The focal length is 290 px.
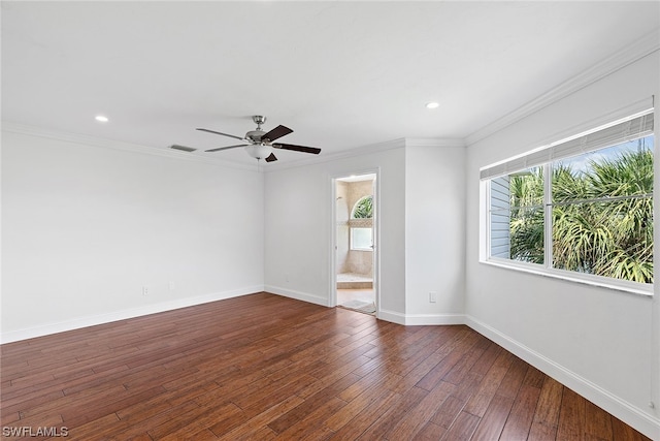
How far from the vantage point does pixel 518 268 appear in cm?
313

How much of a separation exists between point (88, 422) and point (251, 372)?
1.18m

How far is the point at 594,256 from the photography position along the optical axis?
241cm

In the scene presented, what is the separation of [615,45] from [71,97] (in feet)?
14.4

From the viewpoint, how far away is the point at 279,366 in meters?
2.86

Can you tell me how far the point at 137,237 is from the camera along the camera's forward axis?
4.43 m

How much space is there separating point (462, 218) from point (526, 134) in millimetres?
1352

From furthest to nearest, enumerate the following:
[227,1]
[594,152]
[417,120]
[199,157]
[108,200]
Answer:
[199,157] → [108,200] → [417,120] → [594,152] → [227,1]

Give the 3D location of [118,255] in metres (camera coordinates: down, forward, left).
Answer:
(0.51, 4.23, 3.07)

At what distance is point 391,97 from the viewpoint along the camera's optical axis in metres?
2.73

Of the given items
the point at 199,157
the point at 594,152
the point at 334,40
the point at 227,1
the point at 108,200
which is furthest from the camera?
the point at 199,157

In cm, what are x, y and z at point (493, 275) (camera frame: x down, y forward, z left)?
(64, 344, -192)

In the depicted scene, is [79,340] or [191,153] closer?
[79,340]

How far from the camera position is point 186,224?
16.3 ft

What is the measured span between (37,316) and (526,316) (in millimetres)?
5628

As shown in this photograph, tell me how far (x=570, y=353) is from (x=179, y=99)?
411 cm

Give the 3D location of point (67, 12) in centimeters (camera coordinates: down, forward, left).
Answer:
(-116, 163, 146)

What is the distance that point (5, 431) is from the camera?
6.43 feet

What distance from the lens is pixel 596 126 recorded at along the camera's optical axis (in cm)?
225

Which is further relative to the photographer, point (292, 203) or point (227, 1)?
point (292, 203)

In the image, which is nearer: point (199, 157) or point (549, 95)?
point (549, 95)

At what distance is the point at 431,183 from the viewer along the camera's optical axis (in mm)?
4012

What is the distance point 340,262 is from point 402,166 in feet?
13.5
